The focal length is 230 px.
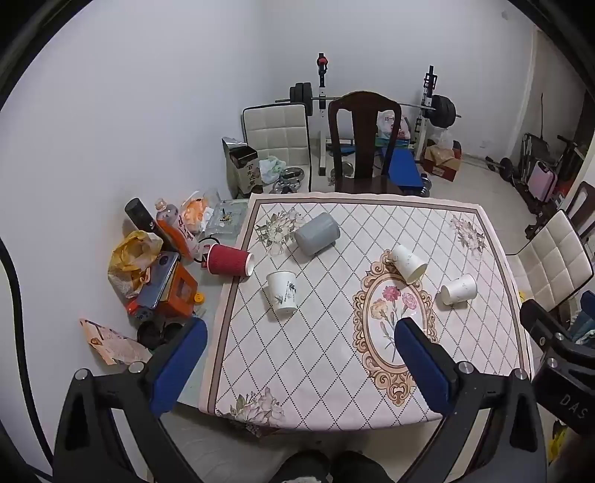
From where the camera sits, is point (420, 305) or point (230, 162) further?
point (230, 162)

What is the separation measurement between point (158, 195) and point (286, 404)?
719 millimetres

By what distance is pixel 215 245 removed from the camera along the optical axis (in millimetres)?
595

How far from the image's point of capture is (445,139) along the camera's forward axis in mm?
1687

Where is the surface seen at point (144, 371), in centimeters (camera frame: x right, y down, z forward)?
(-6.1, 4.7, 6.6)

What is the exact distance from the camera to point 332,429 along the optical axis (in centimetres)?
37.5

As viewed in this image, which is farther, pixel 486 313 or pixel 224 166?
pixel 224 166

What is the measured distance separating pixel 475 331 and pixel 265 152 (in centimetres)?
146.5

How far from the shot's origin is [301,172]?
1372 mm

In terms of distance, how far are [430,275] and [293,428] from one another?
1.721 ft

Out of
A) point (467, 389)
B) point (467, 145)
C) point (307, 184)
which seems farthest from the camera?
point (467, 145)

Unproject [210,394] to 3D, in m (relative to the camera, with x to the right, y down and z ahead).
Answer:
(-0.208, 0.336, 0.433)

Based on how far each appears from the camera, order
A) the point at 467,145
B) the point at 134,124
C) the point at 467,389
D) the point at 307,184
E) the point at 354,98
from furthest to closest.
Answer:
the point at 467,145 → the point at 307,184 → the point at 354,98 → the point at 134,124 → the point at 467,389

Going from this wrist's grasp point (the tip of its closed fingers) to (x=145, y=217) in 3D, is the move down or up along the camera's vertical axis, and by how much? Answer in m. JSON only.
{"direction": "up", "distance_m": 0.128}

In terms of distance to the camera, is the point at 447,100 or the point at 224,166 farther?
the point at 447,100

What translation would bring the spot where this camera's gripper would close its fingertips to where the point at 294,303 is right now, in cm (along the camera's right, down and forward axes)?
(-0.9, 8.4, 38.8)

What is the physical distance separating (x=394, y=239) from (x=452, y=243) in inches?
8.14

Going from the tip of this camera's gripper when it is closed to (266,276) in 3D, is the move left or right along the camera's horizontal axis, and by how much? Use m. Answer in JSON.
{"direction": "left", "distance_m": 0.079}

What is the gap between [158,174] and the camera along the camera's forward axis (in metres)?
0.632

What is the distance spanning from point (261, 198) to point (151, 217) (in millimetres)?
401

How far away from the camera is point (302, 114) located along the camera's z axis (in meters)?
1.212

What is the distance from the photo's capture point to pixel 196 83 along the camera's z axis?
72.1 cm

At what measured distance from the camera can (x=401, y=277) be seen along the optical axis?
1.876 feet

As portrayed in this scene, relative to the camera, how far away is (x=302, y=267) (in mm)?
622

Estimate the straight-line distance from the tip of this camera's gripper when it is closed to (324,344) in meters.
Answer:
0.408

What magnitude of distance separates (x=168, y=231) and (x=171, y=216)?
4.7 centimetres

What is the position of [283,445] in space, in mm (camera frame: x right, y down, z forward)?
(-55, 678, 585)
